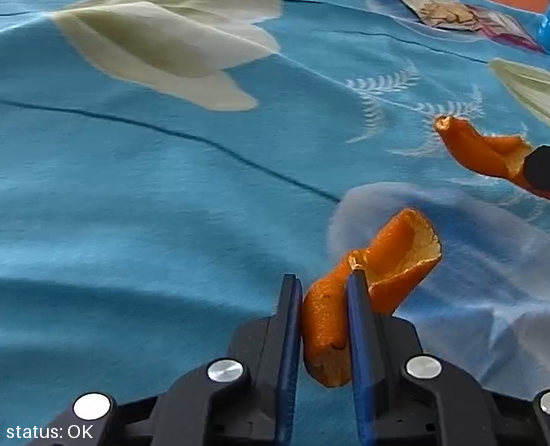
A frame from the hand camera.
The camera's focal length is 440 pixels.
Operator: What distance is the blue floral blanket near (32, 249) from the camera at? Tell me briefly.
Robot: Close to 13.0 cm.
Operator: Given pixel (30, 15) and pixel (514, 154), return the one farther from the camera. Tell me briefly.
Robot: Pixel (30, 15) is further away.
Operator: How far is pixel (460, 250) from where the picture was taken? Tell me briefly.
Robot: Close to 16.6 cm.
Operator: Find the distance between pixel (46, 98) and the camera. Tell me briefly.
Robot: About 17.6 cm from the camera.
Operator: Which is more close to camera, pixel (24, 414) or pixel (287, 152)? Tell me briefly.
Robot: Pixel (24, 414) is in front.
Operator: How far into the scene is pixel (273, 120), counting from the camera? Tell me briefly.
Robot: The depth is 19.5 cm.
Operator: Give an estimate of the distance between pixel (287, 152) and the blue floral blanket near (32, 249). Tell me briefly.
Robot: 11.0 cm or so.
